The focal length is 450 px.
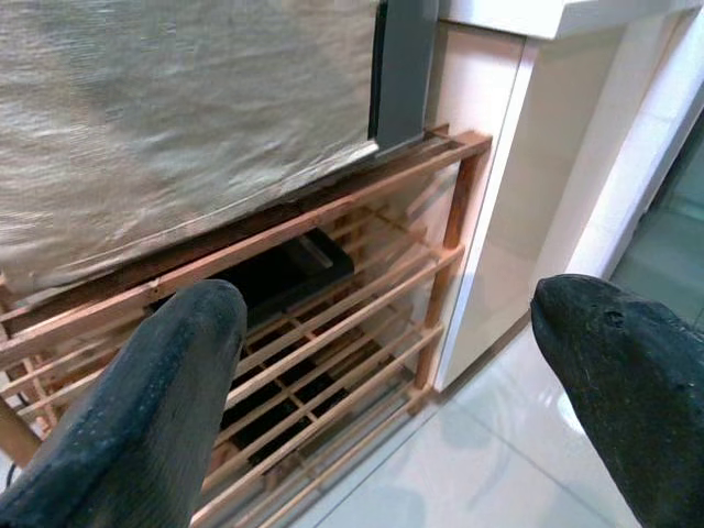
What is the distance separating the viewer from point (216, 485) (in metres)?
0.624

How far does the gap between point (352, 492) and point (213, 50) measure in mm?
788

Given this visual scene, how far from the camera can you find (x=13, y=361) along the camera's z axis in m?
0.293

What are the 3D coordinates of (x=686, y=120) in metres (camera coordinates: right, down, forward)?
(0.671, -0.284, 0.869)

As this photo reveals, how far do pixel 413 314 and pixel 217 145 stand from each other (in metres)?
0.561

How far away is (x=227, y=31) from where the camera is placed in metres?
0.297

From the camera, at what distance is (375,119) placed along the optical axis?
1.445 ft

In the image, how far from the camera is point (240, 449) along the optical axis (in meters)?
0.634

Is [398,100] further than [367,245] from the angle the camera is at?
No

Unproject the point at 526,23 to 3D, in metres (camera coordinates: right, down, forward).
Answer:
(0.193, -0.264, 0.480)

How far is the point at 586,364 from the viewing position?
8.1cm

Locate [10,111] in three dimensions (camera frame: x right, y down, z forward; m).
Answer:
(-0.190, -0.084, 0.242)

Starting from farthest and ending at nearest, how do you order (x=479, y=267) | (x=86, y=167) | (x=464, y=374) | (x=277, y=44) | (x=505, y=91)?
(x=464, y=374)
(x=479, y=267)
(x=505, y=91)
(x=277, y=44)
(x=86, y=167)

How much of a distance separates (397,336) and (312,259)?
275 millimetres

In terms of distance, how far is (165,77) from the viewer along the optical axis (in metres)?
0.284

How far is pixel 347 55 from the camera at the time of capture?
378 mm

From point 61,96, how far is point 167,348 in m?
0.257

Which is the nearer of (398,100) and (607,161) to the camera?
(398,100)

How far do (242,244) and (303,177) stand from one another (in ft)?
0.272

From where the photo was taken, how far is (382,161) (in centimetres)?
49.0

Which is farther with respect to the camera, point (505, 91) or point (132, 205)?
point (505, 91)

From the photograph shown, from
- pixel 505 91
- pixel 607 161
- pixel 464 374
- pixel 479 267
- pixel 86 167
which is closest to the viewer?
pixel 86 167

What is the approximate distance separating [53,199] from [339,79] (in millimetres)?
241
